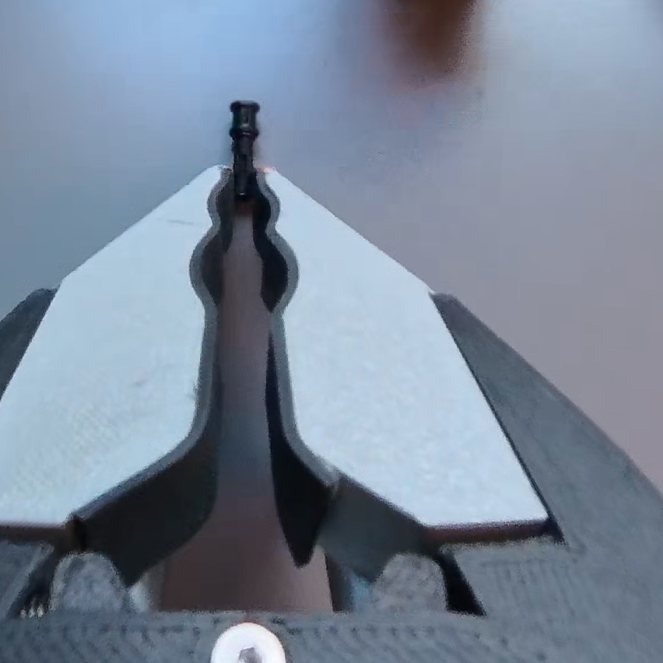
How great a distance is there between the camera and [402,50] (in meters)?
0.159

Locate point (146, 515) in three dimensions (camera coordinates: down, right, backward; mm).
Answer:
(19, -21, -69)

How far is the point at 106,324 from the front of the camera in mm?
87

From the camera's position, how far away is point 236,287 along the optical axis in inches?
5.83

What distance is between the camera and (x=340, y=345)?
0.089 metres

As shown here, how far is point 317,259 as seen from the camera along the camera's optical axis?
10.3cm

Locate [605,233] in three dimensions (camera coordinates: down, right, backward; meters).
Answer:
(-0.026, 0.065, -0.161)

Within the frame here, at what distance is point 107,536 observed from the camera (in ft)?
0.218

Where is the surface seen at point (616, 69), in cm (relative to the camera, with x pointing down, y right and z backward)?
(-7.0, 7.3, -16.6)

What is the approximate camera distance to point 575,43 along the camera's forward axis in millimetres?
165

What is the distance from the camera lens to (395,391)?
0.275 feet

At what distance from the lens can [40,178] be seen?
144mm
